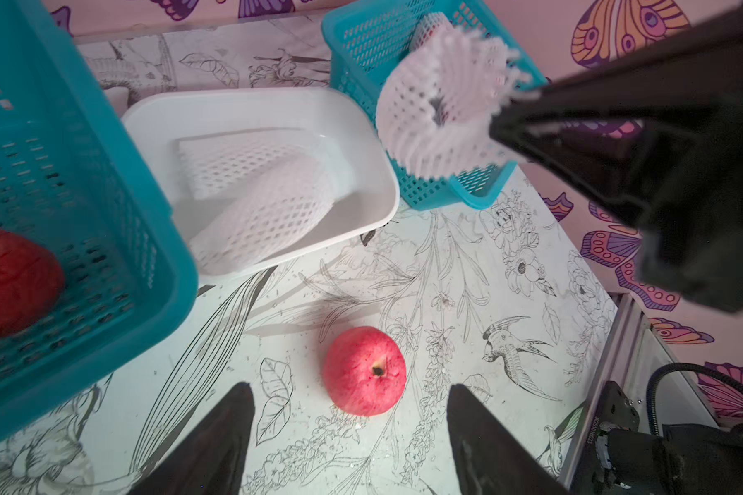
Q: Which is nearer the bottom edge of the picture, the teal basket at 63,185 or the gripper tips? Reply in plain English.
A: The gripper tips are nearer the bottom of the picture than the teal basket at 63,185.
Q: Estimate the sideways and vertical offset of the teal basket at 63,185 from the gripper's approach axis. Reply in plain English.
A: The gripper should go 24.9 cm left and 2.1 cm up.
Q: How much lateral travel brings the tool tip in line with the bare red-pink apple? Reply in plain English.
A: Looks like 1.0 cm right.
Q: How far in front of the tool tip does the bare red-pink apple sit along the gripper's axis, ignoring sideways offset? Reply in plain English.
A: Looks like 9.9 cm.
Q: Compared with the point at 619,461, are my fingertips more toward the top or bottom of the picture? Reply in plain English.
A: The fingertips are closer to the top edge than the point at 619,461.
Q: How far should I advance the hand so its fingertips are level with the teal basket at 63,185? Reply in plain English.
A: Close to 17.3 cm.
